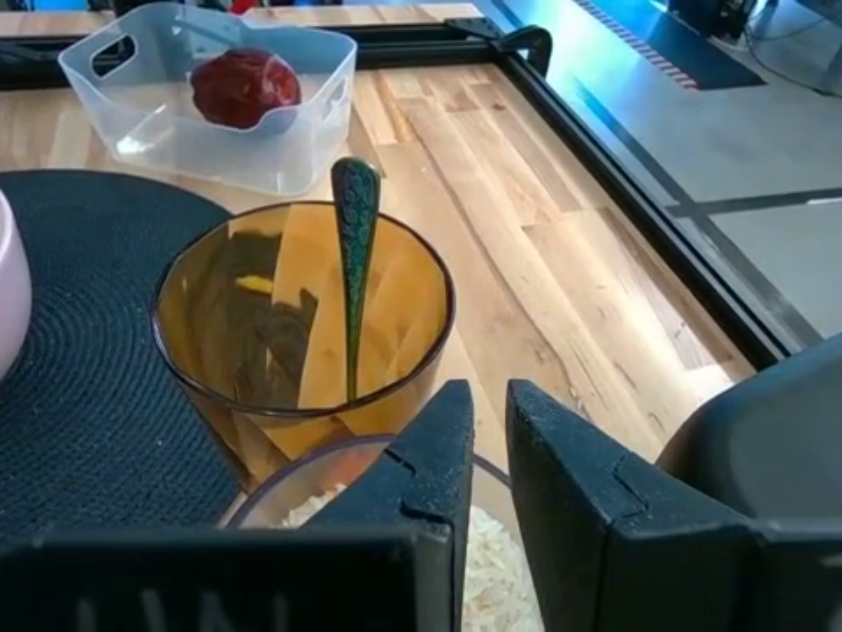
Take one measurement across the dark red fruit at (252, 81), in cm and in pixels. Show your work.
Physical size: about 8.2 cm
Endpoints: (198, 109), (286, 65)
Apparent size = sqrt((286 - 198)^2 + (109 - 65)^2) = 98 px
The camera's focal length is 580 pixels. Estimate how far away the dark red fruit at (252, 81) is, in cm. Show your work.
Depth = focal length * physical size / apparent size = 580 * 8.2 / 98 = 48.5 cm
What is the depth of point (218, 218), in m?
0.430
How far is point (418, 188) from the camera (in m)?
0.485
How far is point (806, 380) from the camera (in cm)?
16.6
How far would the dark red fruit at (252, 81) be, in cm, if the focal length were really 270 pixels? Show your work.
Depth = focal length * physical size / apparent size = 270 * 8.2 / 98 = 22.6 cm
